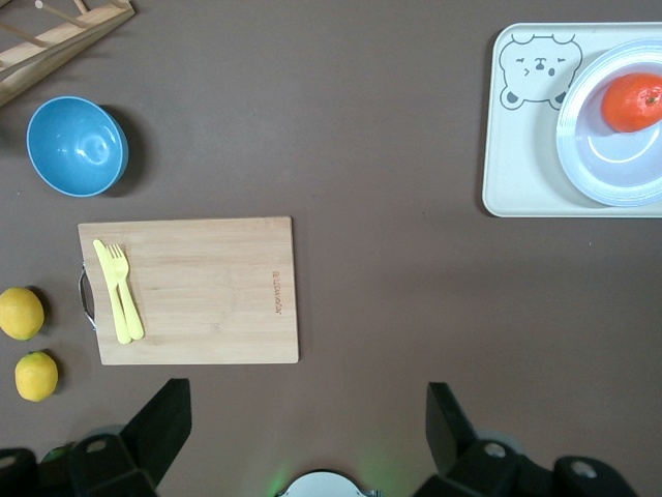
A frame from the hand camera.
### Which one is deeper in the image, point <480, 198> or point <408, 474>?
point <408, 474>

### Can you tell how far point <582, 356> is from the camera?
about 65.1cm

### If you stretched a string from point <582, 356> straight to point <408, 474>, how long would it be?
about 36.0cm

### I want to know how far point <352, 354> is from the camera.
about 66.1cm

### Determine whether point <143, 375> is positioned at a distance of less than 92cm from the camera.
yes

